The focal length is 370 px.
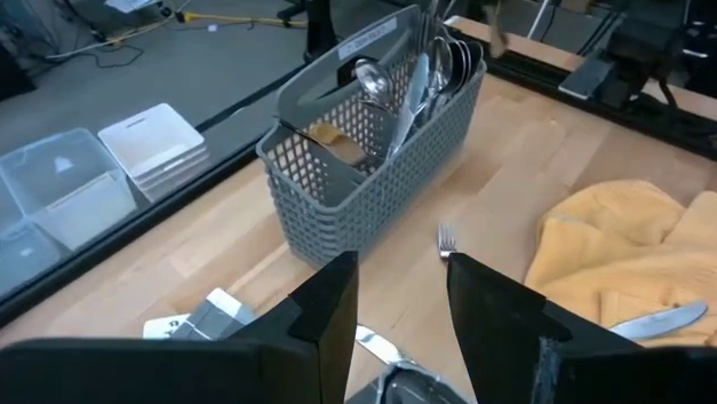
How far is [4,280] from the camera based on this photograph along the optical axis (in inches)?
52.56

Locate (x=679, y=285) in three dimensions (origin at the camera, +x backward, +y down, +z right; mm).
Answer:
(-364, 83, 320)

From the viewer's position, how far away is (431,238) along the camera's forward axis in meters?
0.462

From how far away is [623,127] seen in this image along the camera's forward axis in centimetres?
59.6

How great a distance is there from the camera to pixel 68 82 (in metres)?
2.329

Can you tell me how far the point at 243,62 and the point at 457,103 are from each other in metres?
2.372

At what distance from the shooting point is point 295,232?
406 mm

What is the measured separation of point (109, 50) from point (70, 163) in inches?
55.91

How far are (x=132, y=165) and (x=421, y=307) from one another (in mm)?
1409

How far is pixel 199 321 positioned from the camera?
1.287 ft

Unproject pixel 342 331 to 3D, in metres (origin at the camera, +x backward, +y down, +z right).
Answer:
(-0.082, 0.029, -0.004)

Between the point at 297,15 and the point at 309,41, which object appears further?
the point at 297,15

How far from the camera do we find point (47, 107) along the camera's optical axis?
7.094ft

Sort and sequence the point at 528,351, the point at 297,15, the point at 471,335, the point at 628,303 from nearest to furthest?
the point at 528,351
the point at 471,335
the point at 628,303
the point at 297,15

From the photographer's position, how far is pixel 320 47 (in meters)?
2.395

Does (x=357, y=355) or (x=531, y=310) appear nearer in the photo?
(x=531, y=310)

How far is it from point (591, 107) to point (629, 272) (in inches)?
13.41

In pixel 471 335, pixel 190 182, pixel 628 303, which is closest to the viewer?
pixel 471 335

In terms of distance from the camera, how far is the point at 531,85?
666 mm

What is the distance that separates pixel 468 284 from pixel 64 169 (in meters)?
2.011

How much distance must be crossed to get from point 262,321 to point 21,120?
2794 mm

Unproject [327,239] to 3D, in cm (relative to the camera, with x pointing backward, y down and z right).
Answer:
(-37.2, 3.8, -3.1)

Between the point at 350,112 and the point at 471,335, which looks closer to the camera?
the point at 471,335
